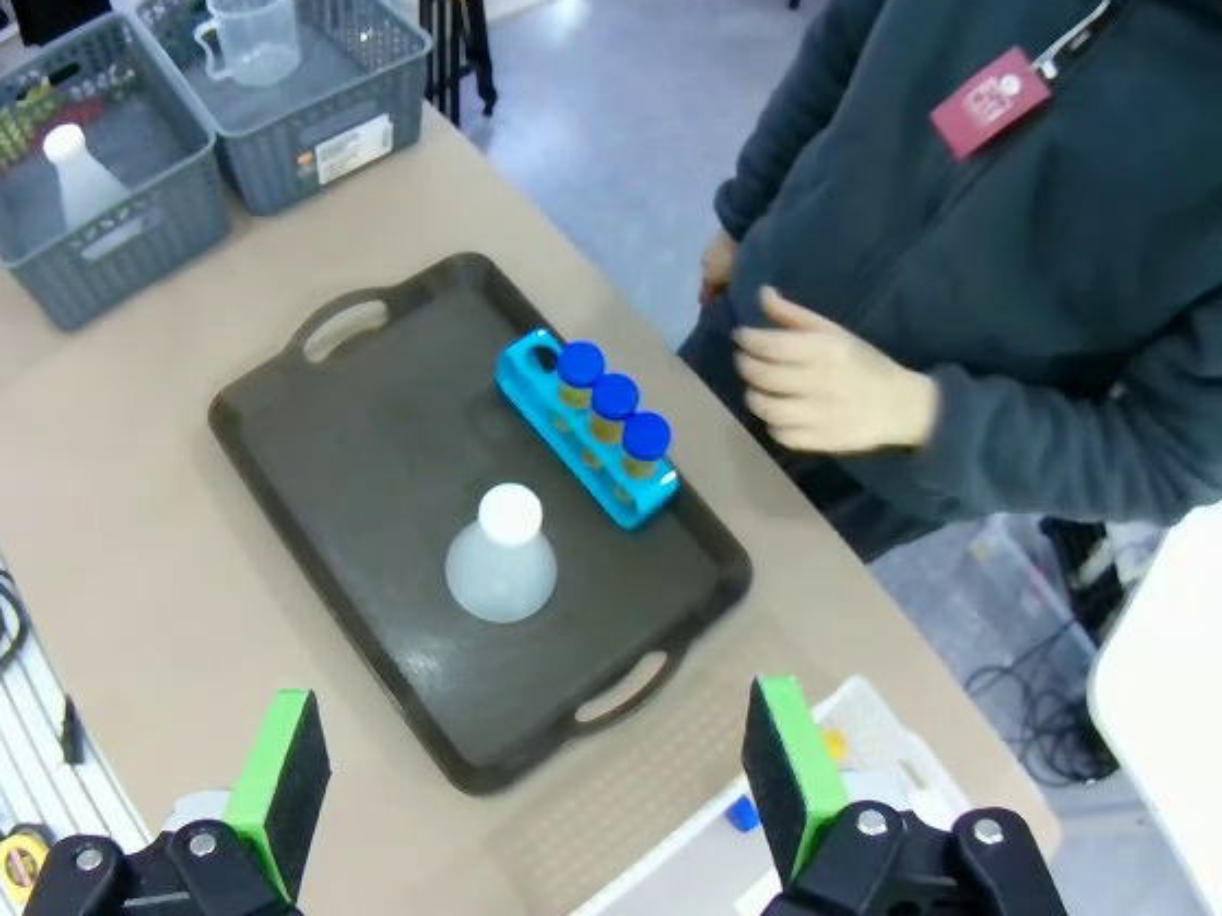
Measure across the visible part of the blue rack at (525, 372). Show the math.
Physical span ≈ 17.2 cm
Edge pixels: (512, 344), (656, 508)
Span in pixels = √((656 − 512)² + (508 − 344)²) = 218 px
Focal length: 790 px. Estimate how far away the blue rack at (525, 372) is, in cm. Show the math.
Depth = focal length × physical span ÷ span in pixels = 790 × 17.2 ÷ 218 = 62.3 cm
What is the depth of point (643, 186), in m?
1.96
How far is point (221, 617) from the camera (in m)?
0.59
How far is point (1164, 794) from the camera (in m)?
0.57
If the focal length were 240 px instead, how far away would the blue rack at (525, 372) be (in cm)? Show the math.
Depth = focal length × physical span ÷ span in pixels = 240 × 17.2 ÷ 218 = 18.9 cm
